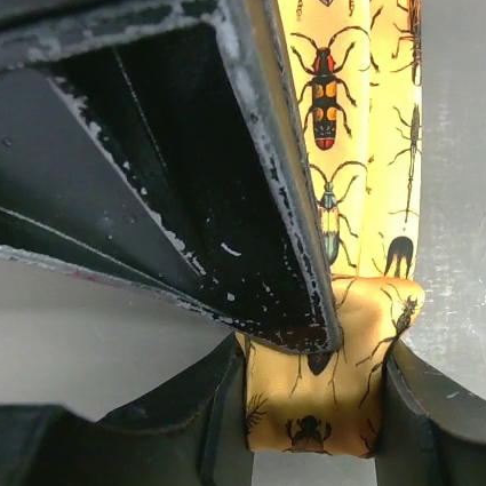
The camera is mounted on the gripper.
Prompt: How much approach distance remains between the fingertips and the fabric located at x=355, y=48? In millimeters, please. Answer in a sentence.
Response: In the gripper's forward direction, the gap from the tips to the fabric located at x=355, y=48 measures 57 mm.

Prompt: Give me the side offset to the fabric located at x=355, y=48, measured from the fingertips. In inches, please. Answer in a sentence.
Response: Compared with the fingertips, the fabric located at x=355, y=48 sits off to the side by 0.5 in to the right.

